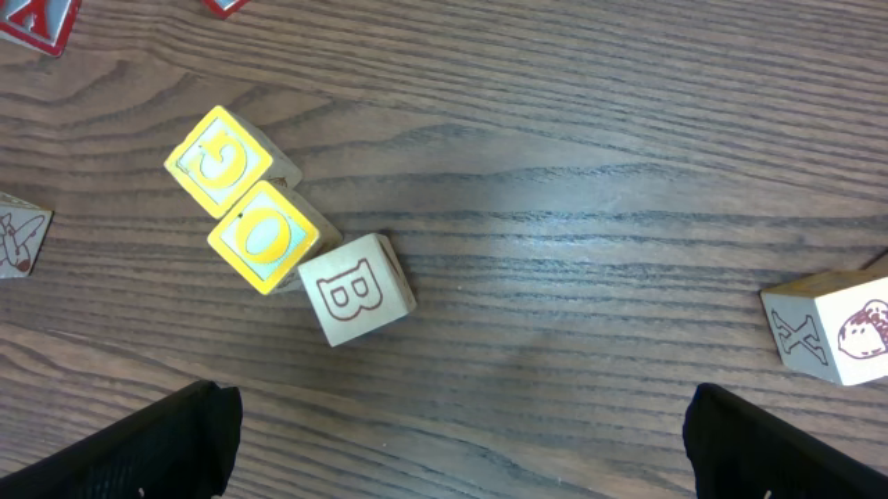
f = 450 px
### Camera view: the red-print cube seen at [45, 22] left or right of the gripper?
left

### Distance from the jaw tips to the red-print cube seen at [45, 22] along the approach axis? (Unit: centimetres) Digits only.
13.8

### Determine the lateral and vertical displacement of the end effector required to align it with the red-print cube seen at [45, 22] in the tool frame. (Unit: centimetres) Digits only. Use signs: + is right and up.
(-16.6, 7.5)

